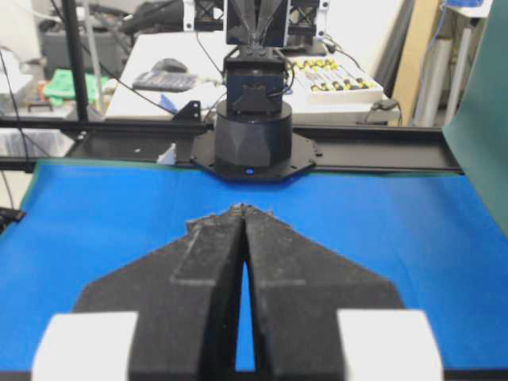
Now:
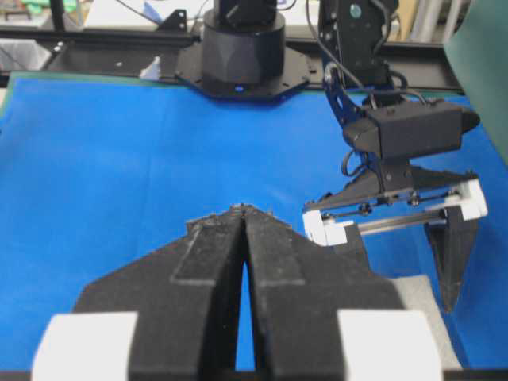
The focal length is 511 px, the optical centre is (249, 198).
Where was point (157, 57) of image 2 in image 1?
[173, 144]
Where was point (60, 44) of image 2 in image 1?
[83, 133]
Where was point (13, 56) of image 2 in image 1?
[39, 144]
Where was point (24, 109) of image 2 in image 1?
[49, 193]
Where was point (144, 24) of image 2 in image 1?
[161, 114]
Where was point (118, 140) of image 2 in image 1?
[136, 220]
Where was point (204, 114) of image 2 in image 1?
[217, 195]
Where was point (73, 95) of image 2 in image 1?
[95, 179]
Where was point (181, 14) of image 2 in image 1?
[195, 105]
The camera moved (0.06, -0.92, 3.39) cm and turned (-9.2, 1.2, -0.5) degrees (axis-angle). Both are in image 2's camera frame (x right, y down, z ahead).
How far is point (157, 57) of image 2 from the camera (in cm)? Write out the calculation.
Match in image 1: (173, 144)
Lens distortion: small
With the camera's turn undone = (173, 144) rotated by (9.2, -1.2, 0.5) degrees = (160, 58)
Shift in x = 160 - 157 = 3 px, too small to triangulate
Depth by eye ≈ 86.5 cm
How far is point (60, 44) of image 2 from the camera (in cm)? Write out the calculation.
Match in image 1: (83, 133)
Lens distortion: small
With the camera's turn undone = (83, 133) rotated by (9.2, -1.2, 0.5) degrees = (66, 45)
Shift in x = 66 - 60 = 6 px, too small to triangulate
Depth by eye ≈ 92.6 cm
